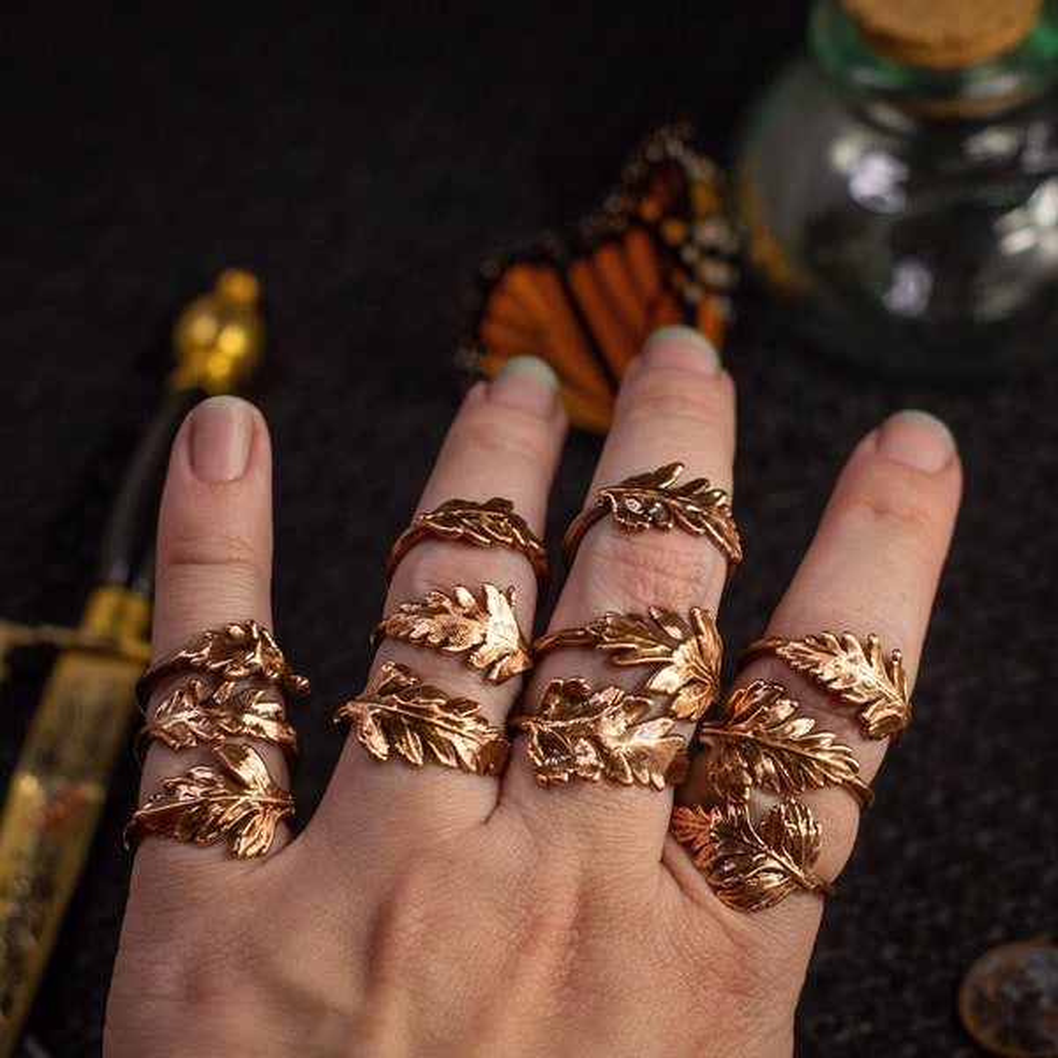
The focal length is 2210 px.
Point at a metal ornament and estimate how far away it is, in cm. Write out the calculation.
Position in the image: (660, 649)
Edges: (543, 635), (718, 672)
Size in pixels = √((718 - 543)² + (672 - 635)²) = 179 px
Real size ≈ 2.4 cm
Depth = focal length · real size / size in pixels = 2210 · 2.4 / 179 = 29.6 cm
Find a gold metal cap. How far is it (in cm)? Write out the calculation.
Position in the image: (221, 335)
Edges: (198, 387), (247, 272)
Size in pixels = √((247 - 198)² + (387 - 272)²) = 125 px
Real size ≈ 2.3 cm
Depth = focal length · real size / size in pixels = 2210 · 2.3 / 125 = 40.7 cm
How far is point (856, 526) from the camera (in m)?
0.315
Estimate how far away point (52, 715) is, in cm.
35.5
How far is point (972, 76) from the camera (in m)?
0.370
